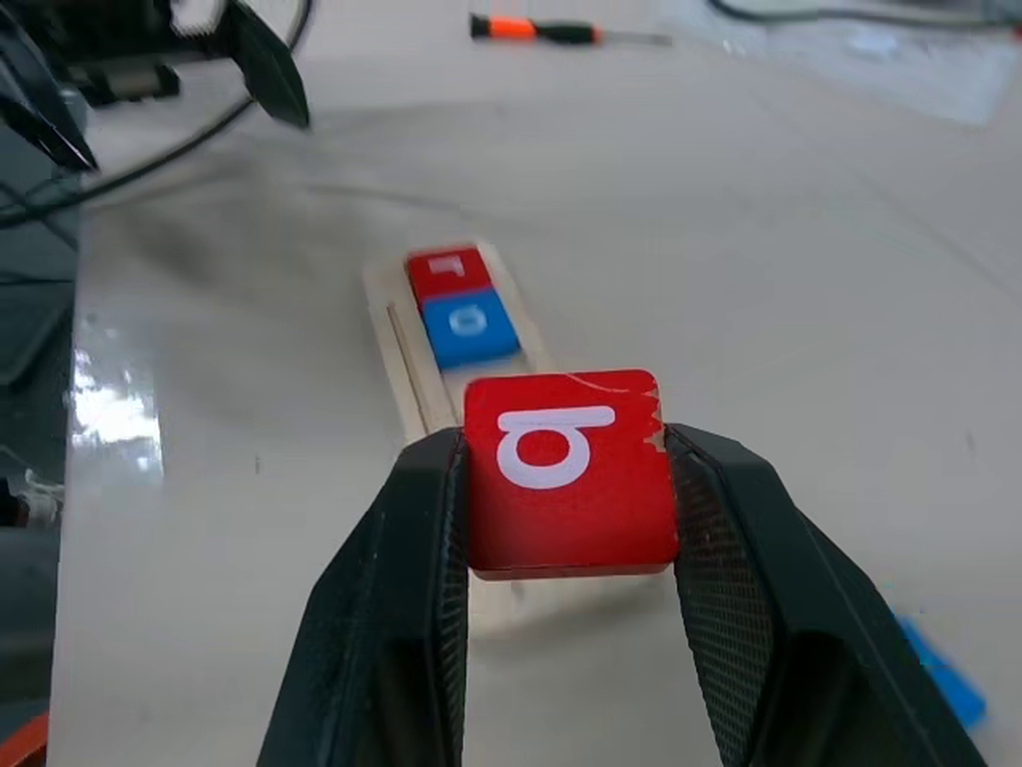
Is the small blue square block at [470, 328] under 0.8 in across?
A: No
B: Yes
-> A
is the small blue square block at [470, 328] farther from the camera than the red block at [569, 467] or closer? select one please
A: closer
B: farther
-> B
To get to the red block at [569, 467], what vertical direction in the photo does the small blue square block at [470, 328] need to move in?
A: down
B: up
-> A
